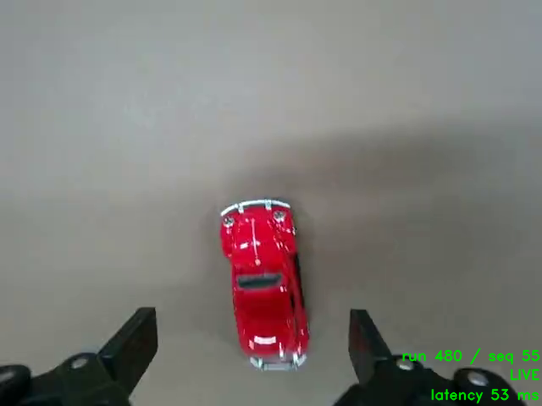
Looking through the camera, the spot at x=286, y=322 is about 19.1 cm away.
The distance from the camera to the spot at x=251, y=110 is 19.5 cm.
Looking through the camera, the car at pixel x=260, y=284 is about 18.6 cm away.
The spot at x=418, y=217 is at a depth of 20.1 cm.
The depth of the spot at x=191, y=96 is 19.6 cm.
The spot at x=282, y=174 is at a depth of 20.2 cm.
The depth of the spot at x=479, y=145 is 18.9 cm.
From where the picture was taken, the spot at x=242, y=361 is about 23.4 cm away.
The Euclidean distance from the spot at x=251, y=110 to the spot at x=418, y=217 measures 12.1 cm.
